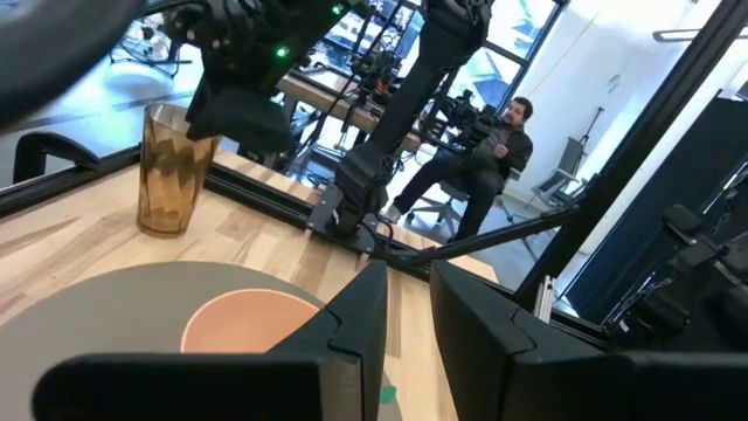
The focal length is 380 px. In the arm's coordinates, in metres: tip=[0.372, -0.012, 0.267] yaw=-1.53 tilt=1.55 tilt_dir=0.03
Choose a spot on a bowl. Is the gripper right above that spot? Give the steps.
Bowl: pixel (253, 322)
Spot straight below the gripper: below the picture
Error right in the picture ≈ -0.060 m
Error up in the picture ≈ 0.221 m
Picture right, in the arm's axes = (cos(yaw), sin(yaw)) = (cos(-1.53), sin(-1.53)) = (0.041, -0.999)
Picture up, in the arm's axes = (-sin(yaw), cos(yaw)) = (0.999, 0.041)
Move = error right * picture right + error up * picture up = -0.060 * (0.041, -0.999) + 0.221 * (0.999, 0.041) = (0.218, 0.069) m
Target = tip + move = (0.372, -0.012) + (0.218, 0.069) = (0.590, 0.057) m
Distance to move = sqrt(0.218^2 + 0.069^2) = 0.229 m
Lined up (within 0.02 m)? 0.229 >= 0.02, so no
